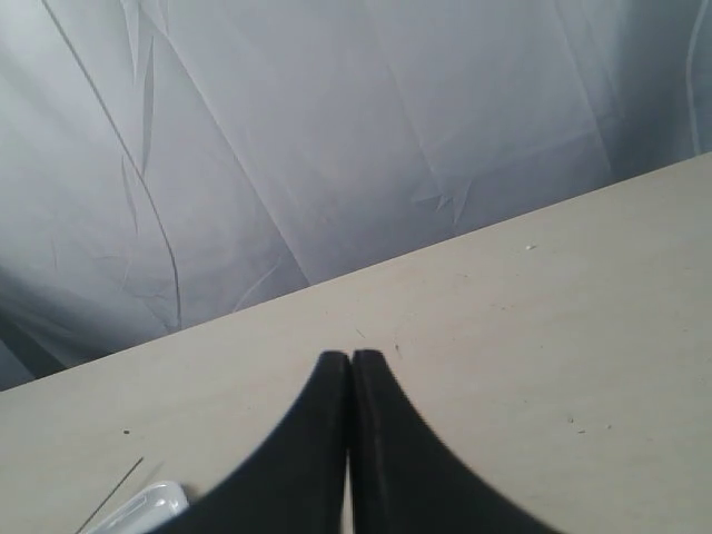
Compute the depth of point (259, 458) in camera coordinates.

7.6 cm

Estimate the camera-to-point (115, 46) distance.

70.9 cm

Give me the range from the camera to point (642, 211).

57.8 cm

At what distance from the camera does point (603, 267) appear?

52.4 cm

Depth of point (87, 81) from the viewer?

73.6 cm

